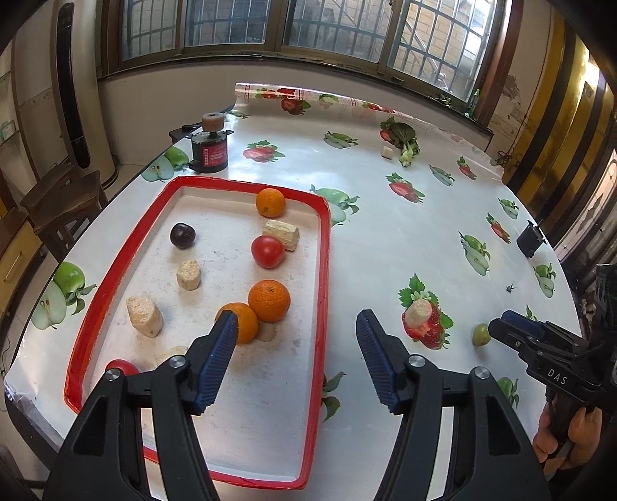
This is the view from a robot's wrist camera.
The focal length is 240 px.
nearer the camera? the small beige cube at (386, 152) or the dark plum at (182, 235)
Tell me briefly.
It's the dark plum.
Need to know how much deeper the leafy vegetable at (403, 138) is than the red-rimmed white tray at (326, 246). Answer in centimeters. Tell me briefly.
The leafy vegetable at (403, 138) sits 26.4 centimetres further back.
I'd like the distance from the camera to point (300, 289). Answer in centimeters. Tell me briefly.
23.2 centimetres, roughly.
